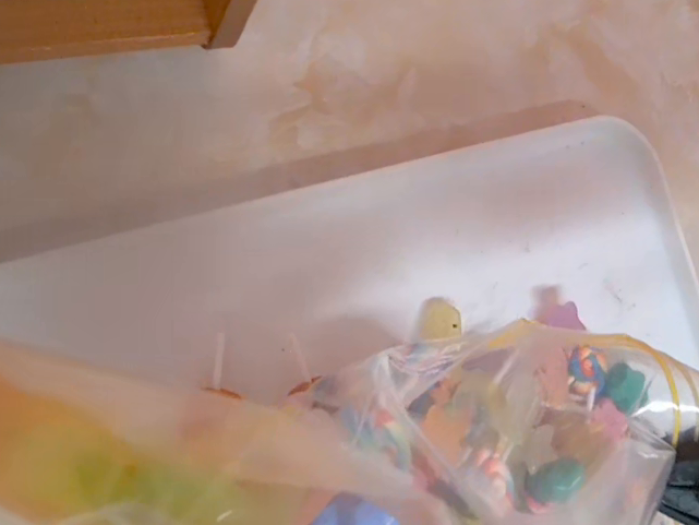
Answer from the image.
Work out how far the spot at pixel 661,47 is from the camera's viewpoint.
41.0 cm
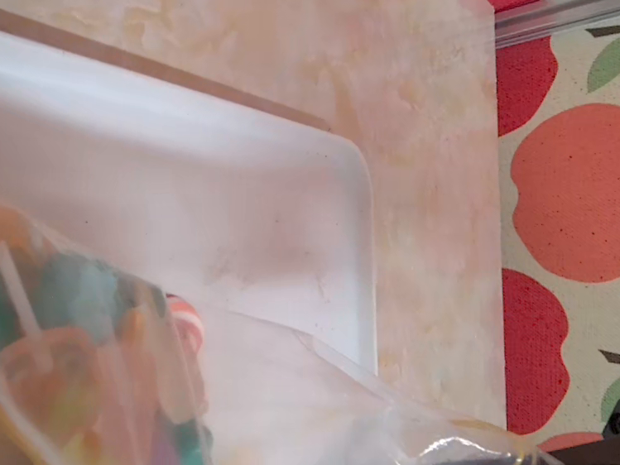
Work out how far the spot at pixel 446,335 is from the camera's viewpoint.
53.4 cm
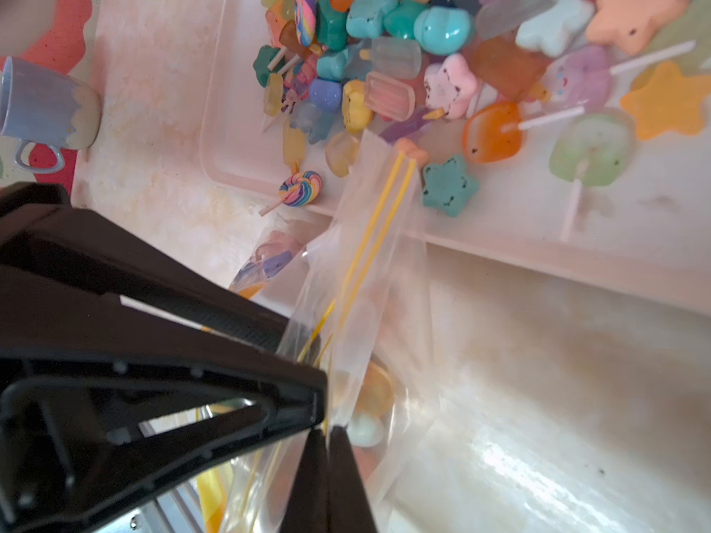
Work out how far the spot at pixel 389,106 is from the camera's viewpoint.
16.2 cm
